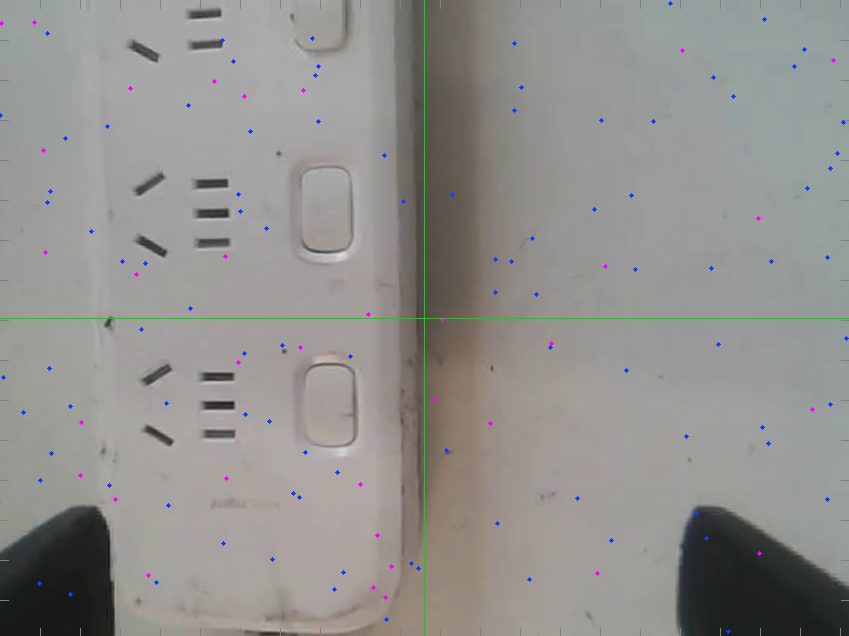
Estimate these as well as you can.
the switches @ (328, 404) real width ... 1.1 centimetres
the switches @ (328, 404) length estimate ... 1.7 centimetres
